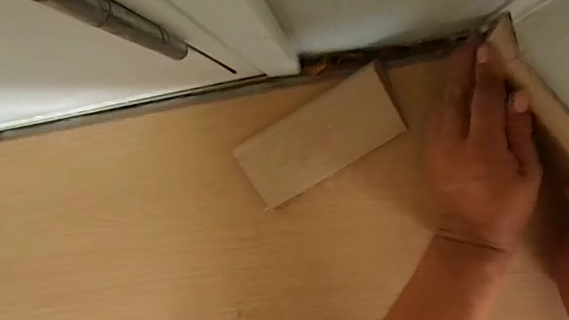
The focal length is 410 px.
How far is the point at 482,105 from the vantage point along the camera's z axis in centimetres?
30.1

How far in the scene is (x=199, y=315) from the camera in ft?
1.43

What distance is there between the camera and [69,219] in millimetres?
432

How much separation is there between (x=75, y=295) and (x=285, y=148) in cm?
29.9

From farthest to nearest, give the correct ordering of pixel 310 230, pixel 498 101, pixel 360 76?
pixel 310 230 → pixel 360 76 → pixel 498 101

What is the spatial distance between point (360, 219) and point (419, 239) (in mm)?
58

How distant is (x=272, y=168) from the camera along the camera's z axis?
39.1 cm

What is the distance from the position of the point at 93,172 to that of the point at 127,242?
0.08 metres

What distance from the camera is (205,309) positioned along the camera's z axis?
16.99 inches

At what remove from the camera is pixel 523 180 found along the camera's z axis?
0.31m

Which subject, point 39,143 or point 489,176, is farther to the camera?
point 39,143

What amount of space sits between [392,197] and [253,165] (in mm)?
137

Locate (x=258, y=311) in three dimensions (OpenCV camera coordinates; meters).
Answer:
(-0.026, 0.153, 0.419)

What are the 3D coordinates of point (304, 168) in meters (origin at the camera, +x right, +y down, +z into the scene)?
(0.019, 0.009, 0.393)

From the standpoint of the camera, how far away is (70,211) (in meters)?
0.43

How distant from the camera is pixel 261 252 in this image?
0.41 meters

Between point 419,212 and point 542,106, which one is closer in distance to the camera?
point 542,106

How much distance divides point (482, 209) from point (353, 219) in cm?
12.5

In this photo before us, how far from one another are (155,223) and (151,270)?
0.184ft

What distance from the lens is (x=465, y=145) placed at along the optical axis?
1.017 ft

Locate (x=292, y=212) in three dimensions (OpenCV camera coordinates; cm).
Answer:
(0.8, 5.1, 40.8)

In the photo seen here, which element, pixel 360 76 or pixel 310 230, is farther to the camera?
pixel 310 230

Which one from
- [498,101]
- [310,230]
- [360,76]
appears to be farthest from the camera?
[310,230]
